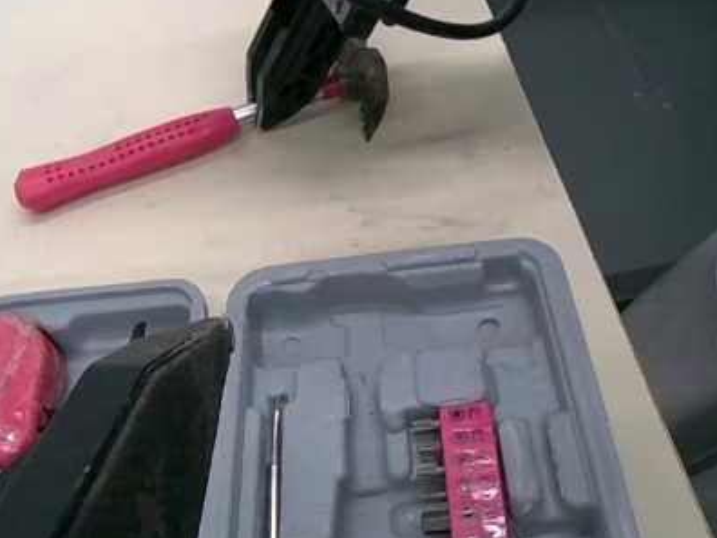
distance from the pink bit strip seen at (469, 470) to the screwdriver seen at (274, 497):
5.8 cm.
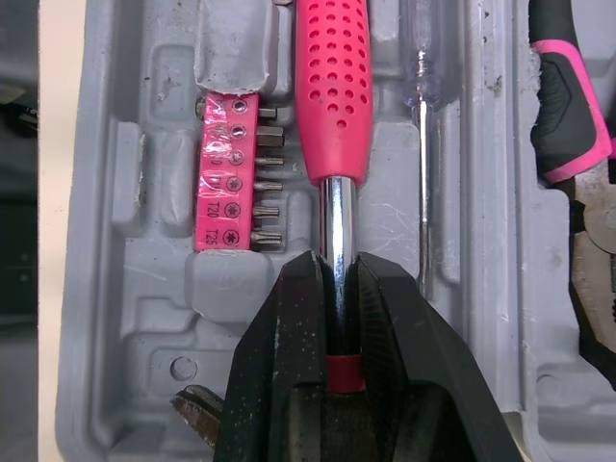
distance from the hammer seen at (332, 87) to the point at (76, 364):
10.1 cm.
